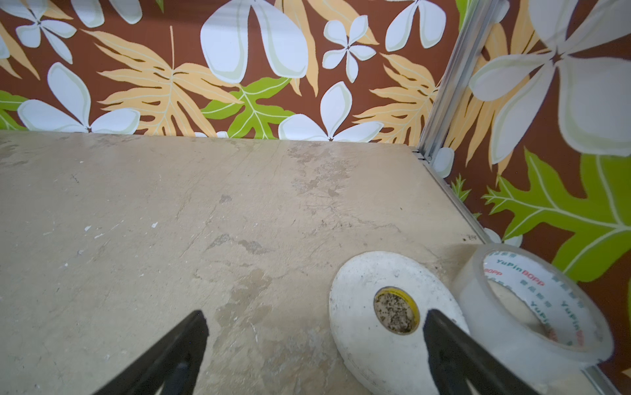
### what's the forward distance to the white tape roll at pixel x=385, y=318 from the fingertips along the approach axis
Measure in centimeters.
7.1 centimeters

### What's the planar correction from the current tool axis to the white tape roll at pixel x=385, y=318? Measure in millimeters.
right 63 millimeters, then down 93 millimeters

